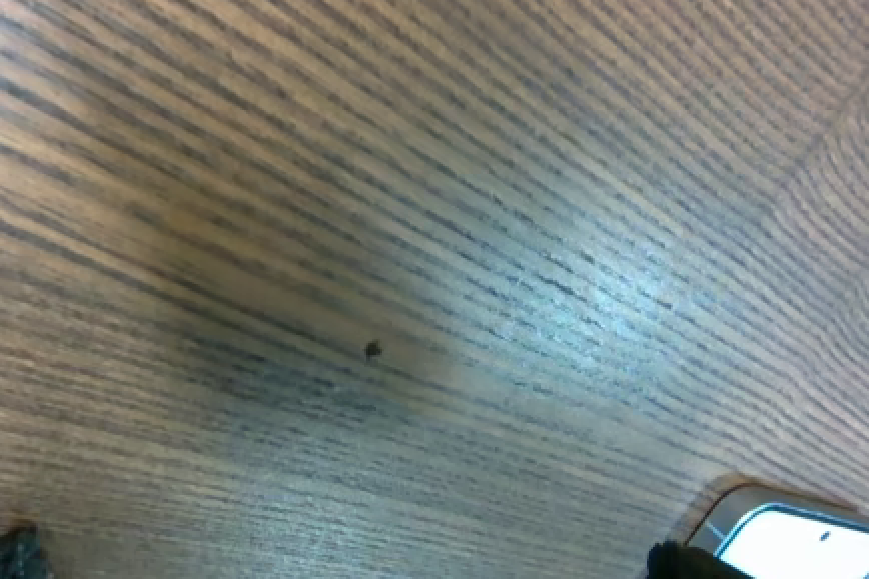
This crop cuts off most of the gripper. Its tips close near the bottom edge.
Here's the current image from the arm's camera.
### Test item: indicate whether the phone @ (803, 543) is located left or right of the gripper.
right

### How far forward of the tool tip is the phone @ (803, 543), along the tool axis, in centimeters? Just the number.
5.2

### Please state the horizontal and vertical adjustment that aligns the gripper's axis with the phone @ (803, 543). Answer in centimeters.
11.2 right, 4.4 down

